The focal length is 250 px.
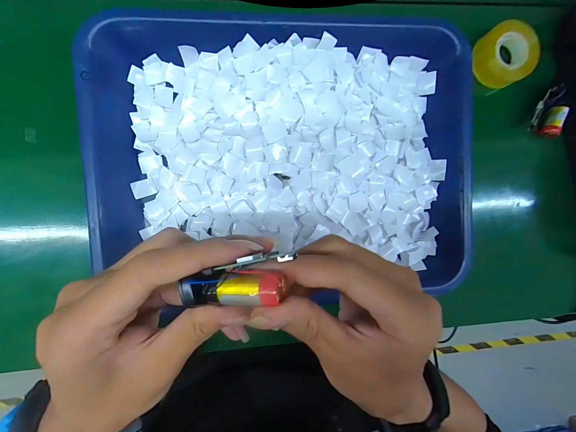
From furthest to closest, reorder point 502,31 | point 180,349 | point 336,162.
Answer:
point 502,31
point 336,162
point 180,349

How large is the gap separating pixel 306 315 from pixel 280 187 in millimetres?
127

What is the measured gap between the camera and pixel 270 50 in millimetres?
216

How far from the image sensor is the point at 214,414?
0.854ft

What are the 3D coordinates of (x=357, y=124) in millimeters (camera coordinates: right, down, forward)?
(62, -83, 223)

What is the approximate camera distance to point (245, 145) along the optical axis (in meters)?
0.224

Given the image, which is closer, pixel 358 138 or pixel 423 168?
pixel 358 138

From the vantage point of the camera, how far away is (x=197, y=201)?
0.236m

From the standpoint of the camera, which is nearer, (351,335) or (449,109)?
(351,335)

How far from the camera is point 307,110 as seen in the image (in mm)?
217

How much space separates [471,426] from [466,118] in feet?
0.990

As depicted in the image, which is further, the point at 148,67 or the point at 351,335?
the point at 148,67

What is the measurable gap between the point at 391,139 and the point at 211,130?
16.9cm

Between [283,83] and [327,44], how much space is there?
53 mm

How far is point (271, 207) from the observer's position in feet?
0.757

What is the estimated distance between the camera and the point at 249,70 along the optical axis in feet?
0.722

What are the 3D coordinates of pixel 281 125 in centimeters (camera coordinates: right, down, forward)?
(-0.6, -8.0, 21.9)

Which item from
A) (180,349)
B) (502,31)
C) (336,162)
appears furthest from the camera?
(502,31)

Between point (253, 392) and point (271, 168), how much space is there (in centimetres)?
24.4

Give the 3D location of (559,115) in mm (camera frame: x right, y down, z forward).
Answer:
(278, -103, 254)

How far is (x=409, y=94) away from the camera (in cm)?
24.3

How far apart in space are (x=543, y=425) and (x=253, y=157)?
6.608 ft

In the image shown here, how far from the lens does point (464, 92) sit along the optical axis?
22.8cm
